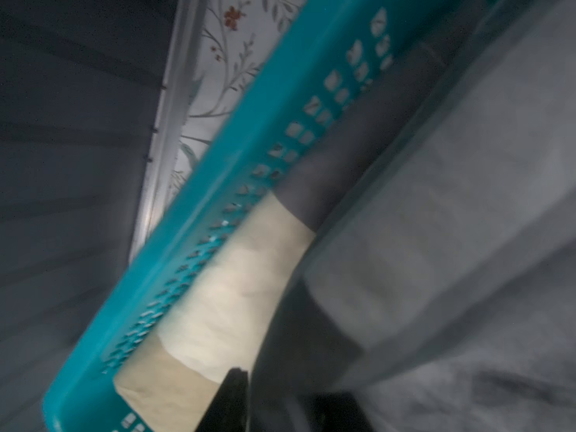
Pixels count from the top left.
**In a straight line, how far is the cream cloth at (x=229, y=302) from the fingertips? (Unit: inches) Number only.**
2.5

